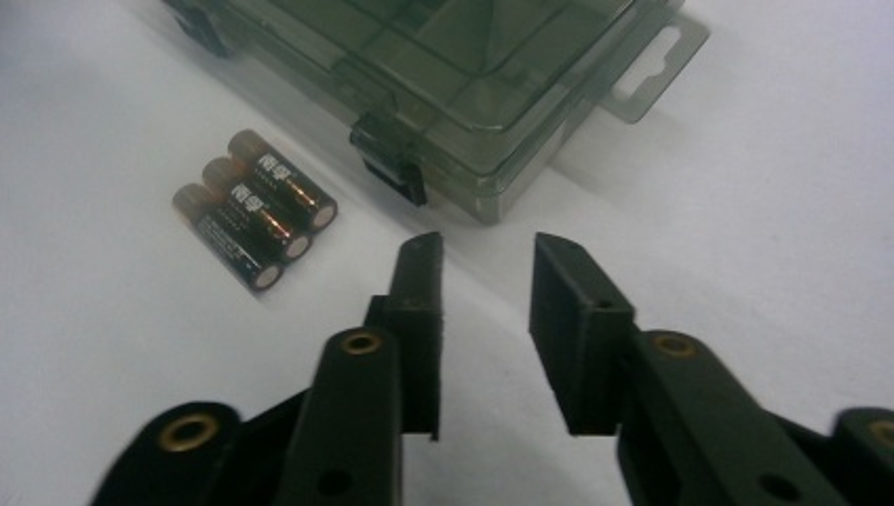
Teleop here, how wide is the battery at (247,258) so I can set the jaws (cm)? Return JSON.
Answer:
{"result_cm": 1.2}
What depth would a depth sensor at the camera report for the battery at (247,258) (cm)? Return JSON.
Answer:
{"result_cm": 15.8}
